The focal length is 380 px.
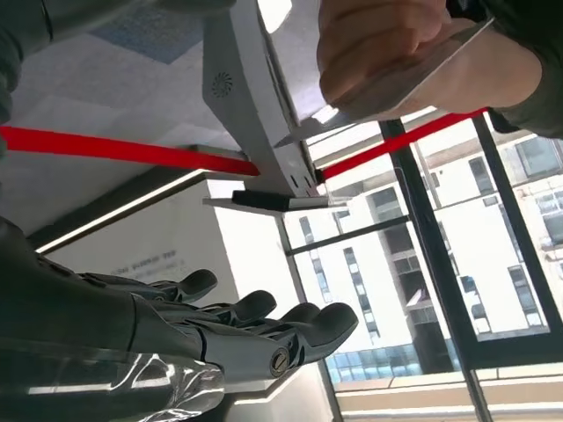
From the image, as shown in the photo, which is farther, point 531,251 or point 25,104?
point 531,251

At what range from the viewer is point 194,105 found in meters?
2.506

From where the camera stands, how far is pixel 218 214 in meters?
3.114

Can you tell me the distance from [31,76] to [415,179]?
8.995ft

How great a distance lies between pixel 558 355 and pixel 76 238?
4.514 metres

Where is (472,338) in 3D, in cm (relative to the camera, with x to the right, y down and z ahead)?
(153.3, 103.0, 311.0)

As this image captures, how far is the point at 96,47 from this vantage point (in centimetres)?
169.4

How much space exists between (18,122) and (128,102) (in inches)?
25.08

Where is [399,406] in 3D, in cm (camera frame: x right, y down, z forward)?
(111.9, 185.8, 362.1)

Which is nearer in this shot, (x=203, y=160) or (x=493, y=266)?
(x=203, y=160)

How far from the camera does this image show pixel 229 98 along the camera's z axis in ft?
4.317

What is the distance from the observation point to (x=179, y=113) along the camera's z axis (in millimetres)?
2575

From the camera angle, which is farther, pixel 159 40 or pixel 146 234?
pixel 146 234

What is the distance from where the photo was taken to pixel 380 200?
3581mm

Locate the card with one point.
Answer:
(413, 74)

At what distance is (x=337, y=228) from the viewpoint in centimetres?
377.3

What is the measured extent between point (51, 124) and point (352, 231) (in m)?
2.630

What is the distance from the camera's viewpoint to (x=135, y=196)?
3574 millimetres
